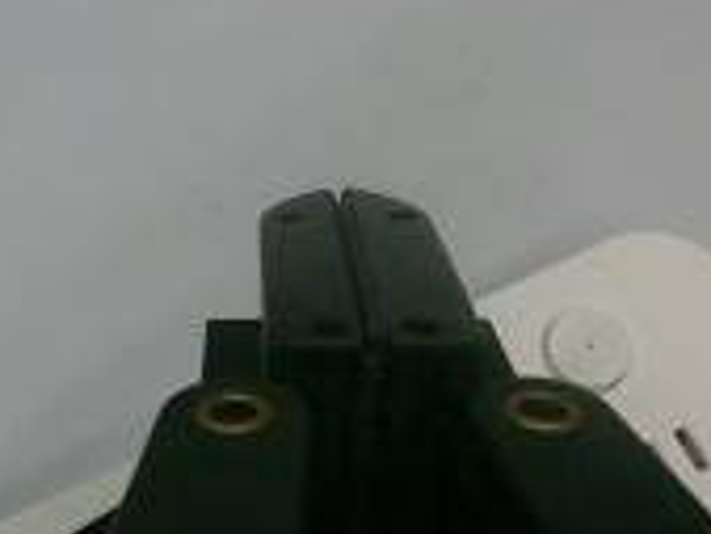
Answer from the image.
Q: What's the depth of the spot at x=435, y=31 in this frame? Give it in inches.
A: About 9.1 inches.
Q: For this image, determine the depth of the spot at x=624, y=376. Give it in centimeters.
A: About 16.5 centimeters.
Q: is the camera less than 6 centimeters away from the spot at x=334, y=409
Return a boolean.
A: False
